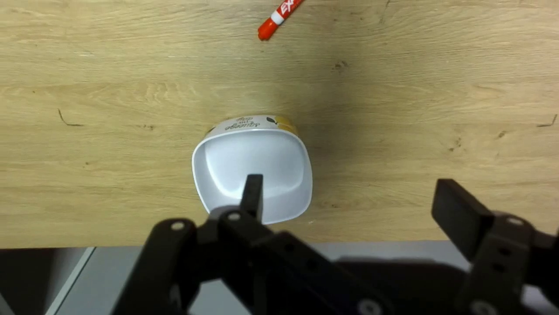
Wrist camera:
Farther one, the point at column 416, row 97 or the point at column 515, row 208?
I'd go with the point at column 515, row 208.
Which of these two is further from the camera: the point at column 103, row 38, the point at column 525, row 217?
The point at column 525, row 217 sits farther back.
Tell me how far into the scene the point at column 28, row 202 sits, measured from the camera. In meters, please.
0.553 m, roughly.
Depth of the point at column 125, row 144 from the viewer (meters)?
0.505 m, roughly.
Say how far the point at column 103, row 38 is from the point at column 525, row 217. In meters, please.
About 0.798 m, straight-line.
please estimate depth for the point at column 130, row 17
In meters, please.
0.413 m, roughly.
